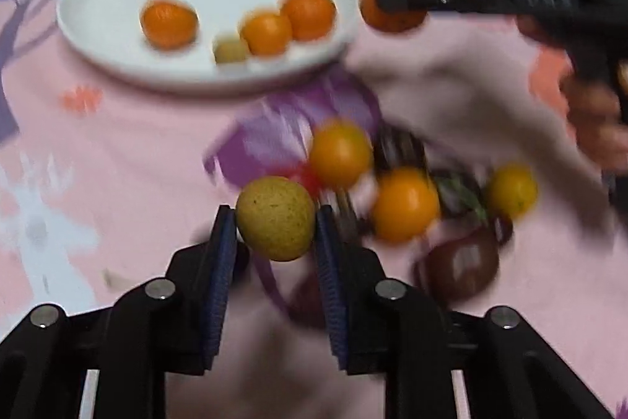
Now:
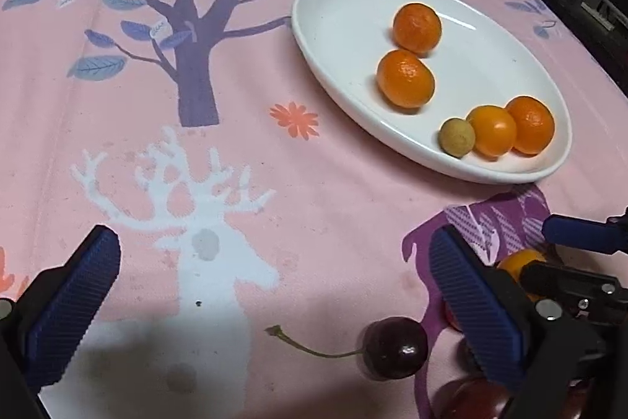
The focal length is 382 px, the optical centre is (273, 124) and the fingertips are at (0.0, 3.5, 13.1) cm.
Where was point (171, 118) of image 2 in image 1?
out of view
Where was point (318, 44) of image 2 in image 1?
[84, 30]
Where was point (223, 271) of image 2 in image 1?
[55, 246]
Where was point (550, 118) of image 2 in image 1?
[325, 0]
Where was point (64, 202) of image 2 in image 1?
out of view
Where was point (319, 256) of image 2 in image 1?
[129, 202]
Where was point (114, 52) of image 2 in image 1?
out of view
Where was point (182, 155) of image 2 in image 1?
out of view
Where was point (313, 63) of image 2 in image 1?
[81, 49]
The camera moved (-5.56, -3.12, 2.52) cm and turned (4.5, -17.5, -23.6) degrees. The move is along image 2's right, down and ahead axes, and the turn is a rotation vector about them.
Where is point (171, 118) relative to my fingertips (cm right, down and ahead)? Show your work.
Match in image 1: out of view, so can't triangulate
Estimated depth: about 22.7 cm
Right of the camera = (x - centre x) * depth / focal length = (171 - 273) * 22.7 / 382 = -6.1 cm
Down from the camera = (y - centre y) * depth / focal length = (118 - 124) * 22.7 / 382 = -0.4 cm
Offset = (right, down, depth) - fingertips = (-6.1, -0.4, 22.7) - (0.0, 3.5, 13.1) = (-6.1, -3.9, 9.6) cm
Between the fingers? no
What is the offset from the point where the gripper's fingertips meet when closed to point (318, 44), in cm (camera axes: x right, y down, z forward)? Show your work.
Match in image 1: (84, 30)
Lens distortion: too large to triangulate
Estimated depth: about 29.0 cm
Right of the camera = (x - centre x) * depth / focal length = (318 - 273) * 29.0 / 382 = 3.4 cm
Down from the camera = (y - centre y) * depth / focal length = (44 - 124) * 29.0 / 382 = -6.1 cm
Offset = (right, down, depth) - fingertips = (3.4, -6.1, 29.0) - (0.0, 3.5, 13.1) = (3.4, -9.6, 15.9) cm
Between the fingers? no
